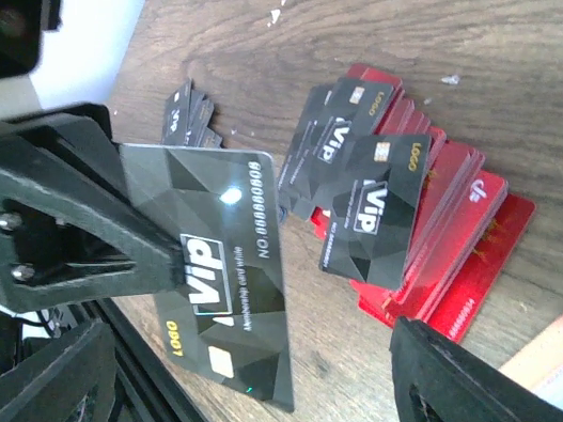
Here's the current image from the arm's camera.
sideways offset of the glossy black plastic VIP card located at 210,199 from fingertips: left by 1.2 cm
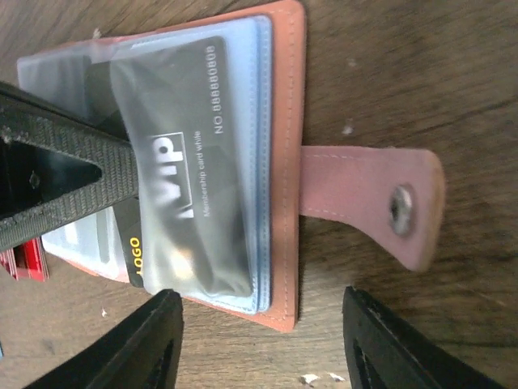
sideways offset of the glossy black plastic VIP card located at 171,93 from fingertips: left by 3.1 cm
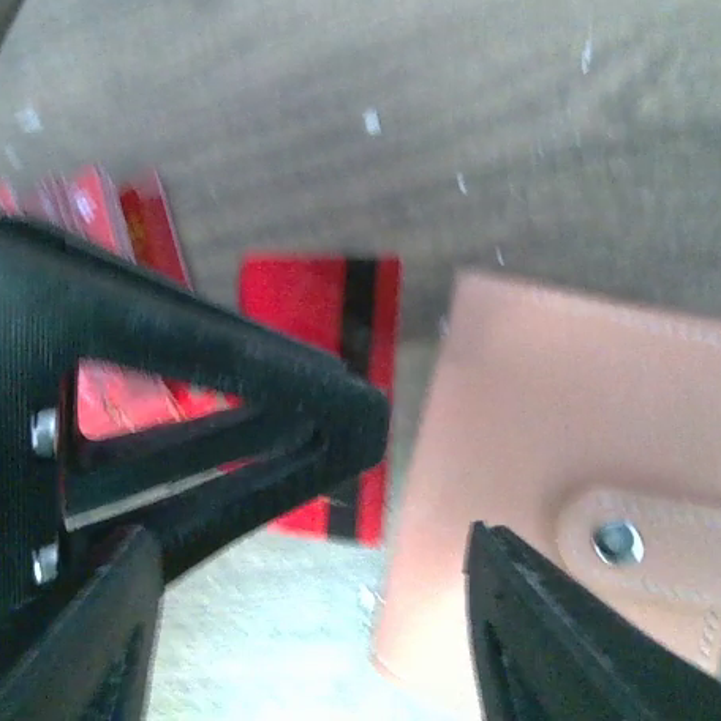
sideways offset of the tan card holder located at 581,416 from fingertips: right by 6.5 cm
